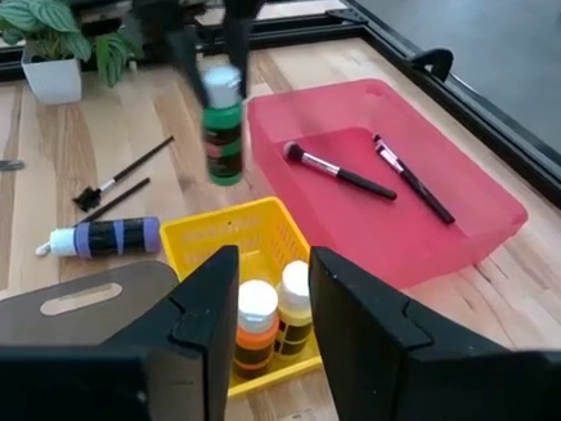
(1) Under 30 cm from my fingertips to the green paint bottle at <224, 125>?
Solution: Yes.
